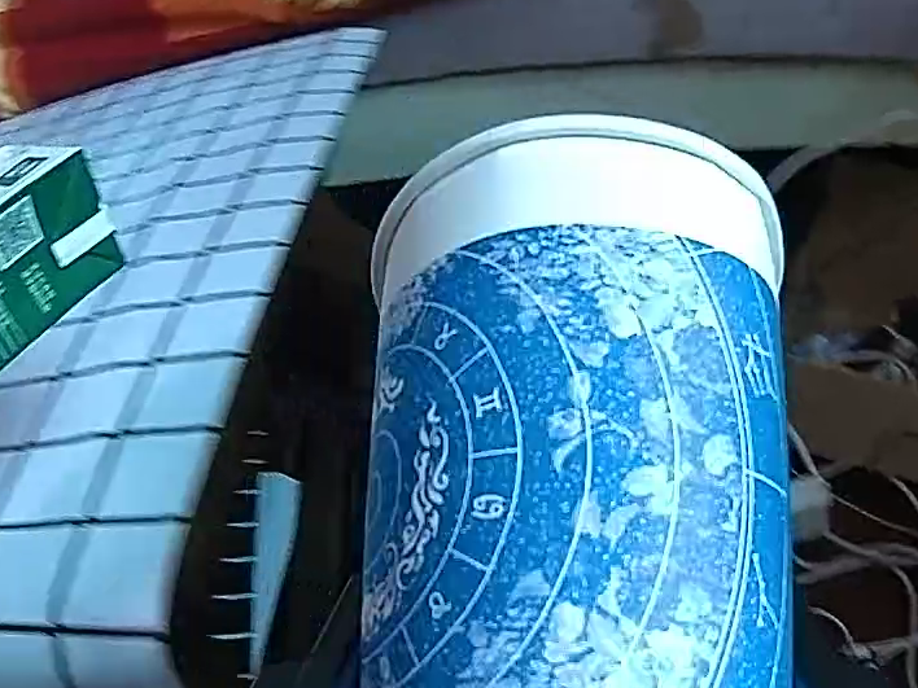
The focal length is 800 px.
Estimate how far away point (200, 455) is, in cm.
23.3
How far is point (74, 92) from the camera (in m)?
0.575
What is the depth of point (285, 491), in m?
0.682
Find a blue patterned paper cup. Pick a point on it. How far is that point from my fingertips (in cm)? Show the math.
Where the fingertips would meet: at (573, 607), depth ≈ 12.9 cm
Blue patterned paper cup: at (575, 496), depth ≈ 8.0 cm
Ahead = object depth - fingertip depth = 8.0 - 12.9 = -4.9 cm
Right of the fingertips ≈ 0.0 cm
Down from the fingertips ≈ -2.6 cm
Total distance = √(ahead² + right² + down²) = √((-4.9)² + 0.0² + (-2.6)²) = 5.5 cm
